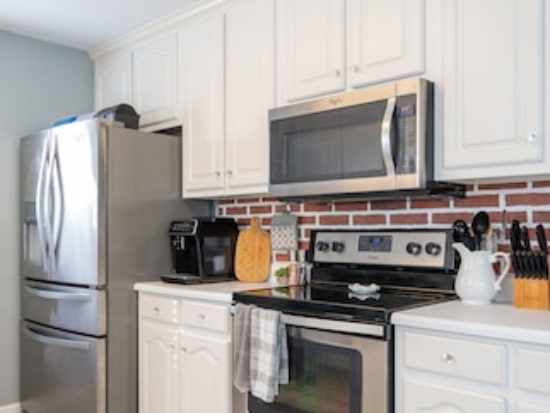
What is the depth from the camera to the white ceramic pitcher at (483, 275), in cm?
213.3
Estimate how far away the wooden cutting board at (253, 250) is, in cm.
307.0
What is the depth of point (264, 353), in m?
2.201
